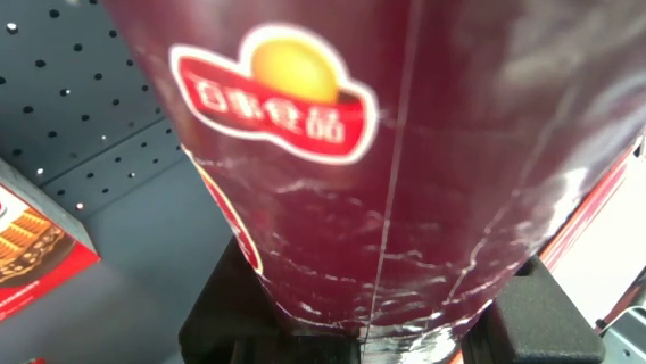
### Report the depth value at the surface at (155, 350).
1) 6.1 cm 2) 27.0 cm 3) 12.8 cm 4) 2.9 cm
2) 27.0 cm

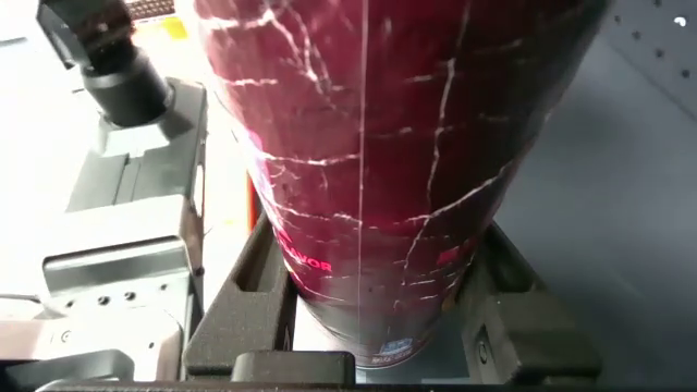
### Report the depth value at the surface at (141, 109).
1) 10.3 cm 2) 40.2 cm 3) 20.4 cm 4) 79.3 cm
2) 40.2 cm

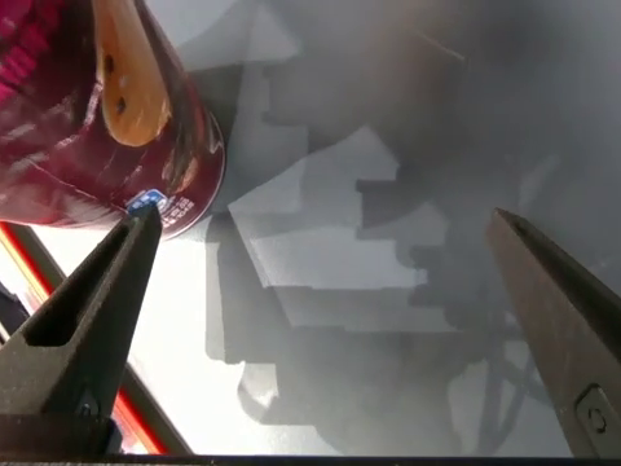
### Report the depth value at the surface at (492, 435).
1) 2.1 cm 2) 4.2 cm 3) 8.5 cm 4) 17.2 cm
4) 17.2 cm

